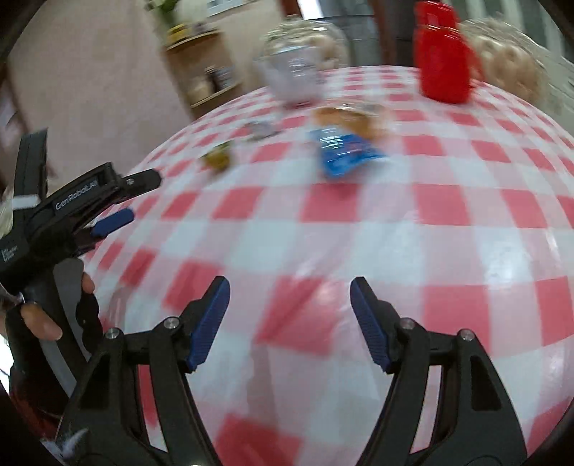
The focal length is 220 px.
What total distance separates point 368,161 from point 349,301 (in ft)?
0.576

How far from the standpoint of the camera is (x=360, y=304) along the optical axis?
97 mm

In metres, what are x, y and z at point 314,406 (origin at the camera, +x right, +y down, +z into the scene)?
(0.014, 0.112, 0.101)

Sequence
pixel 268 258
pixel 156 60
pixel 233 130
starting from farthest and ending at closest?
1. pixel 156 60
2. pixel 233 130
3. pixel 268 258

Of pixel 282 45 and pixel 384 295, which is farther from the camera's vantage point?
pixel 282 45

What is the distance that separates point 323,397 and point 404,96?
54.3 centimetres

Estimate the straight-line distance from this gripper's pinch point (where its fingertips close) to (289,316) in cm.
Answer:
3.8

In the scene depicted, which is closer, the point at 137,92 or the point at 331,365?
the point at 331,365

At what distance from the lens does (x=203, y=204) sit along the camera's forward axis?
29.2cm

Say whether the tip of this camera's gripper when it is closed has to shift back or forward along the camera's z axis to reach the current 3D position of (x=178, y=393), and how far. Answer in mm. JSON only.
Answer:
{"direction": "back", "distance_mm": 87}

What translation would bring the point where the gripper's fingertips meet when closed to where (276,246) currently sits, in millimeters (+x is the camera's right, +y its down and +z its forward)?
(-14, -16, 73)

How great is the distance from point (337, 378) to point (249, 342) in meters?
0.069

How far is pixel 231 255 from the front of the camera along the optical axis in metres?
0.210

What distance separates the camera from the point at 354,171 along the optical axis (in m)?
0.246

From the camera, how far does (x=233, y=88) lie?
1.142m

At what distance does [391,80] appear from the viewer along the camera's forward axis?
514mm

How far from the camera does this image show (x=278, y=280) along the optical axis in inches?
6.94

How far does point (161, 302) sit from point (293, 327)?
0.474 ft

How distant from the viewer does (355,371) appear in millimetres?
111

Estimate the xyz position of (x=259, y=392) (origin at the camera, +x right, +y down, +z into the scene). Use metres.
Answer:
(-0.021, 0.112, 0.115)

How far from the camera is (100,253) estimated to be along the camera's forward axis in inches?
12.11

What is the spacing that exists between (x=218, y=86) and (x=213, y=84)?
0.031m

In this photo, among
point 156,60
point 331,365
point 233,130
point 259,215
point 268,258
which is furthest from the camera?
point 156,60

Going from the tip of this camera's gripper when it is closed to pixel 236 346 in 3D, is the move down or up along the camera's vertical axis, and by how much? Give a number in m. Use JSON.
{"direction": "down", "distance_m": 0.054}

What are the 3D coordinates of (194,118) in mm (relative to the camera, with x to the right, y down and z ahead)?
(-511, -569, 1004)

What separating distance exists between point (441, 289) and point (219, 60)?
147.4 centimetres

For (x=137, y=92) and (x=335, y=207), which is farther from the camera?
(x=137, y=92)
